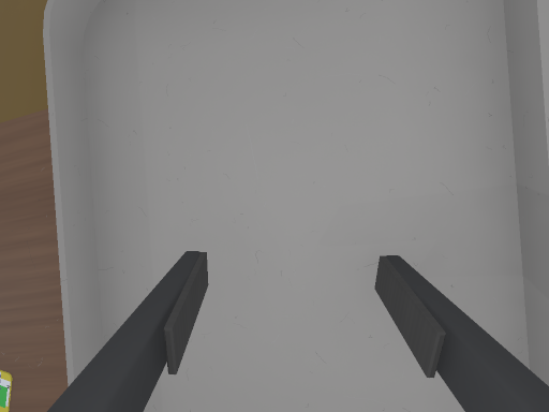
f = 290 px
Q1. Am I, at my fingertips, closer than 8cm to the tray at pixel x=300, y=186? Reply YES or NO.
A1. YES

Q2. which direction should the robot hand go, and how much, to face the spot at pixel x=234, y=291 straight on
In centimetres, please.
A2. Adjust 2.5cm left and 2.2cm down.

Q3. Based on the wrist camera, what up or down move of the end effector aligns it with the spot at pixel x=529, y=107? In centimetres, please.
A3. About 5.9cm up.

